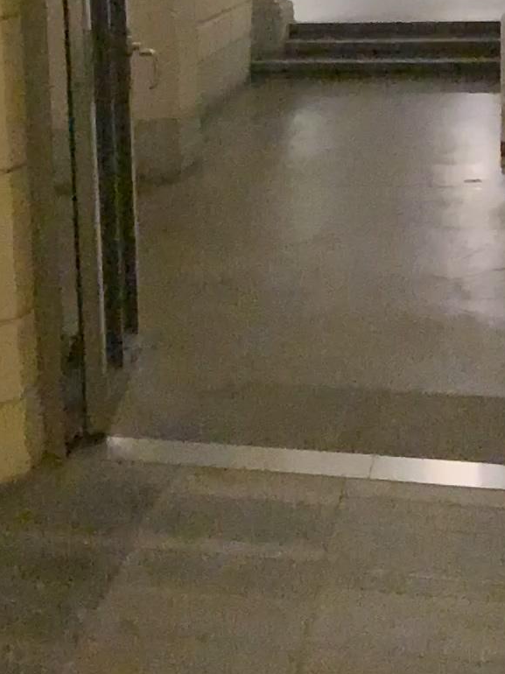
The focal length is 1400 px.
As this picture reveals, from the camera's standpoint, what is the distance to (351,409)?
4.18 metres

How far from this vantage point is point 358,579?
3.22m

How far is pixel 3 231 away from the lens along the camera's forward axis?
3576 mm

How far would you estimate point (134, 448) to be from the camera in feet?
12.9

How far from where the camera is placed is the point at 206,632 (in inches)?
119
